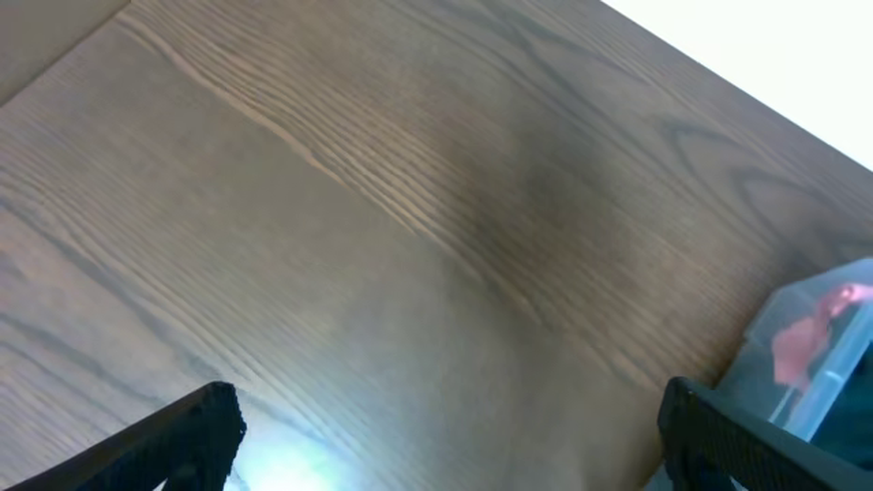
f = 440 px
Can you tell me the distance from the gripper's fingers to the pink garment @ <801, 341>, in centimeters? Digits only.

36.8

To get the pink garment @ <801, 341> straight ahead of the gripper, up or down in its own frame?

down

